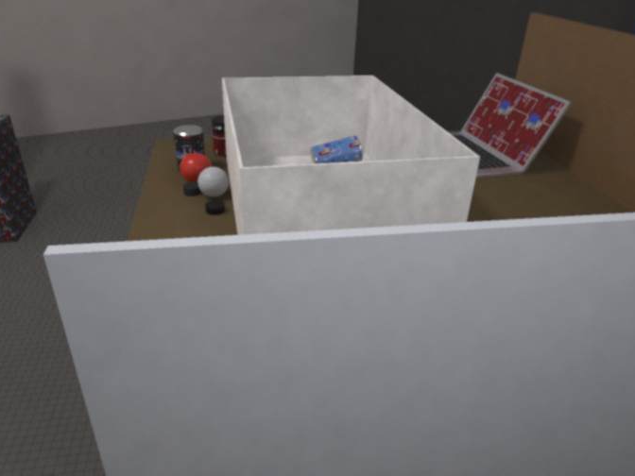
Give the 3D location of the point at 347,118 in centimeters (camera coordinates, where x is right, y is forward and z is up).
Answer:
(8.1, 139.3, 33.1)

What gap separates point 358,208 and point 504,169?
67.9 cm

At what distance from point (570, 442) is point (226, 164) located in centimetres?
101.0

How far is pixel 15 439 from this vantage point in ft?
5.338

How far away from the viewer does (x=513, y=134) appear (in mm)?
1421

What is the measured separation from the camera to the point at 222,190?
1.155 meters

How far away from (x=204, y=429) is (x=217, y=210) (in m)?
0.483

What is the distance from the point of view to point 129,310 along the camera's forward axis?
2.095 ft

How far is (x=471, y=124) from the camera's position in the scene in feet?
5.207

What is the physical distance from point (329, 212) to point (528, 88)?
89.7 cm

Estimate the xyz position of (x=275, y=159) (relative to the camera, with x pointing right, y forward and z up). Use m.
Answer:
(-0.118, 1.392, 0.219)

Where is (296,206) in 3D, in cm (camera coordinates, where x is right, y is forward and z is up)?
(-3.6, 82.3, 5.2)

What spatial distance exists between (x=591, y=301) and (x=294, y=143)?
865 millimetres

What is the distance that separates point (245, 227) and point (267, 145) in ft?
2.002

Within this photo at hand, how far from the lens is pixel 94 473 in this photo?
1536 millimetres

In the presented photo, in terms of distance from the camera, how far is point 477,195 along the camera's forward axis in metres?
1.240

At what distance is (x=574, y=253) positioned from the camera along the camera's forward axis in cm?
72.2

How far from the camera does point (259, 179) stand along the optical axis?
0.785m
